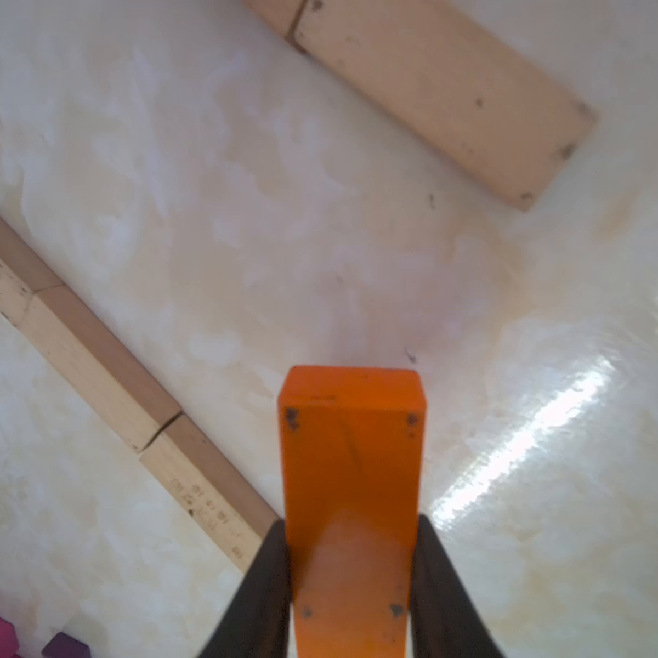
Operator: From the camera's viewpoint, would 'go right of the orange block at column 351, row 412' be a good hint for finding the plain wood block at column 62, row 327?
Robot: no
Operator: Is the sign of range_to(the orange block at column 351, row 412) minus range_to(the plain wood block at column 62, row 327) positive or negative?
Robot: negative
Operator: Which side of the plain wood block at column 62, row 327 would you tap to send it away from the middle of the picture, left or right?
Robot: right
